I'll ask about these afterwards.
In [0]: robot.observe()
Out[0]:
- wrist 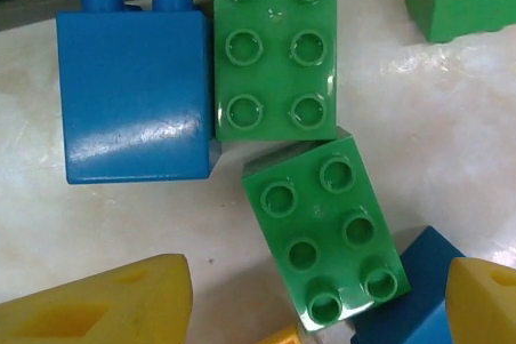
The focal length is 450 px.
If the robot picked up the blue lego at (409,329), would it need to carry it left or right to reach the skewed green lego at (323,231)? left
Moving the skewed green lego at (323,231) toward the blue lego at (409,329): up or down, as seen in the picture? down
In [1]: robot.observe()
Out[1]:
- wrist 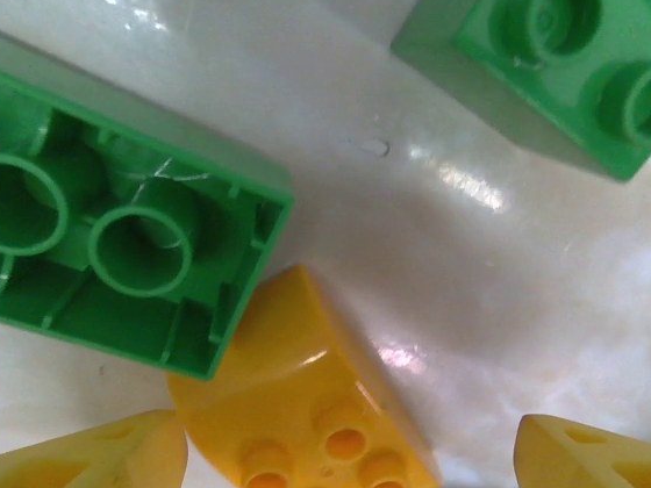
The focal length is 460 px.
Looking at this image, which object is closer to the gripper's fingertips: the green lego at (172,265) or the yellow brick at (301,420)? the yellow brick
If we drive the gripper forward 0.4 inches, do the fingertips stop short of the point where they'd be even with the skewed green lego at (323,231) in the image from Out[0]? yes
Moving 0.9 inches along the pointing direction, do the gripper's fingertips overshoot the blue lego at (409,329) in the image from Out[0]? yes
